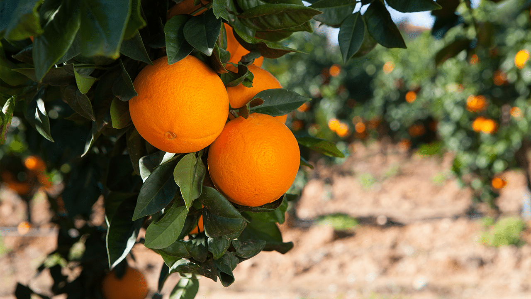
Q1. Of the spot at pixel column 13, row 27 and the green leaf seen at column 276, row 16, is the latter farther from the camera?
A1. yes

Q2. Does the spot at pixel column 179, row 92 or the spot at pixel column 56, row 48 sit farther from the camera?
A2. spot at pixel column 179, row 92

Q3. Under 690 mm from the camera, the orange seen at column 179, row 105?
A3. yes

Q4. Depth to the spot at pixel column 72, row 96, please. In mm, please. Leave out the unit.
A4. 413

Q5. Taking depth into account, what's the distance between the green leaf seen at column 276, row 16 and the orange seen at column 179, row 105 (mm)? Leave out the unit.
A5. 113

